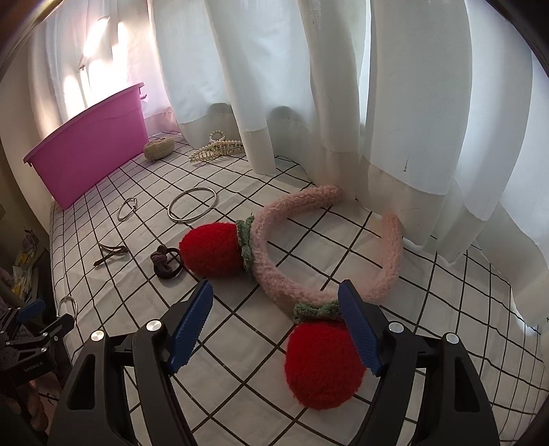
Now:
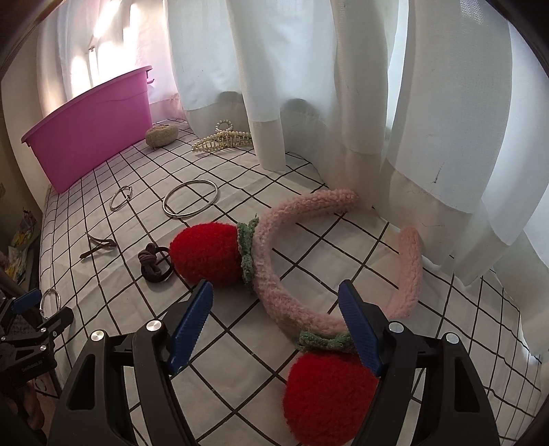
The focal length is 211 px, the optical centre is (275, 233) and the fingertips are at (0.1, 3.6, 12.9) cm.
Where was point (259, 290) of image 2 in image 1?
[257, 274]
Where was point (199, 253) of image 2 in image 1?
[205, 248]
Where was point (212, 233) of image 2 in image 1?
[215, 231]
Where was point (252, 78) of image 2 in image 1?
[239, 91]
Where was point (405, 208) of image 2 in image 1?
[383, 197]
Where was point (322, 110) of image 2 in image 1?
[304, 115]
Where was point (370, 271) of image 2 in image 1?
[355, 254]
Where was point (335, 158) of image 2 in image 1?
[318, 158]
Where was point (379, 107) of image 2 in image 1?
[351, 110]
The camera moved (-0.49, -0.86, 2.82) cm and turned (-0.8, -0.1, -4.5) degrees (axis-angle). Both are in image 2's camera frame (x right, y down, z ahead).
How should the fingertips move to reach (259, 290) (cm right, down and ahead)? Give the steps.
Match in image 1: (257, 274)
Lens distortion: too large to triangulate
Depth: about 13.1 cm
Right of the camera: about -1.1 cm
Down from the camera: about 3.7 cm
Offset = (right, down, depth) - fingertips = (-1.1, 3.7, 13.1) - (0.1, 3.6, 12.9) = (-1.2, 0.1, 0.2) cm
Would the fingertips close on that exact spot? yes
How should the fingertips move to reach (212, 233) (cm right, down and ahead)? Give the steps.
Match in image 1: (215, 231)
Lens distortion: too large to triangulate
Depth: about 15.4 cm
Right of the camera: about -4.8 cm
Down from the camera: about 0.0 cm
Offset = (right, down, depth) - fingertips = (-4.8, 0.0, 15.4) - (0.1, 3.6, 12.9) = (-4.9, -3.6, 2.5) cm
Would the fingertips close on that exact spot? no
